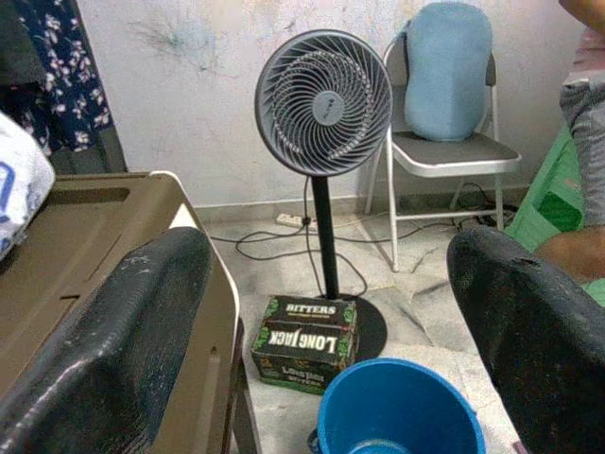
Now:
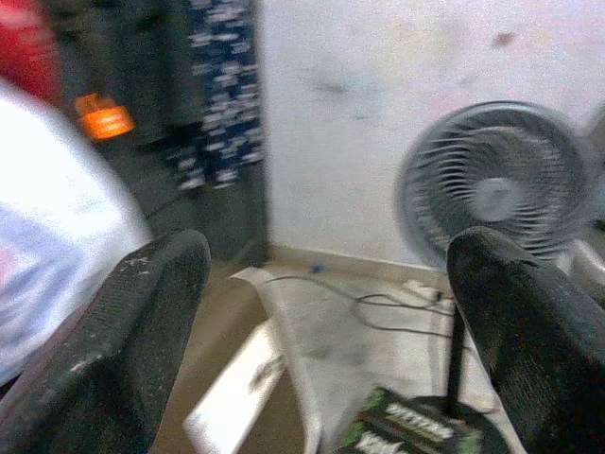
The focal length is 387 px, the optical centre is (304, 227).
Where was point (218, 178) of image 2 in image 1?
[75, 140]
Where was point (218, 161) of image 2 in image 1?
[70, 123]
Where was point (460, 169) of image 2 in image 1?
[300, 87]
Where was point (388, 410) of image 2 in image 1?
[287, 308]
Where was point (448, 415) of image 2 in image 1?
[331, 299]
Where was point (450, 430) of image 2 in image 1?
[335, 307]
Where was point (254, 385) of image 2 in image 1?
hidden
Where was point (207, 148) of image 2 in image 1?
[55, 109]
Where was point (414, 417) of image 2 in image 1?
[307, 307]
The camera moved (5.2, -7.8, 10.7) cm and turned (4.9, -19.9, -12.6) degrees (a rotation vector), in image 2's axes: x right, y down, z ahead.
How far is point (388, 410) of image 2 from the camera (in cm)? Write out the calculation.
Match in image 1: (287, 308)
Lens distortion: small
Corrected for the turn = (287, 308) rotated by (-4.9, 19.9, 12.6) degrees = (402, 357)
Disparity in y = 357 − 410 = -53 px
Pixels from centre = 357 − 227 = 130 px
Depth = (focal length × move down − pixels from centre × move ahead) ÷ disparity = (387 × (-7.8) − 130 × 10.7) ÷ (-53) = (-3018.6 − 1391) ÷ (-53) = -4409.6 ÷ (-53) = 83.2 cm
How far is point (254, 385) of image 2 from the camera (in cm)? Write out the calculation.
Match in image 1: hidden, so can't triangulate
Depth by eye ≈ 30.6 cm
